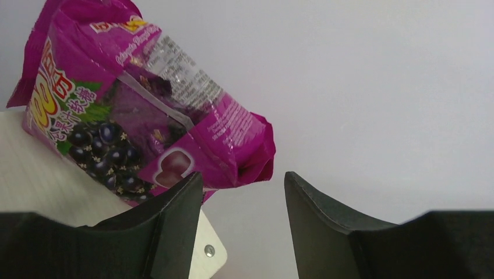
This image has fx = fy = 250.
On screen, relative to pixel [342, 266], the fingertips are higher.
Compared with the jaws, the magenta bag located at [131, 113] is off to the left.
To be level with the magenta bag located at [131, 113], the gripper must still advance 1 inch.
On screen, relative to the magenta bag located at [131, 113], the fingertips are lower.
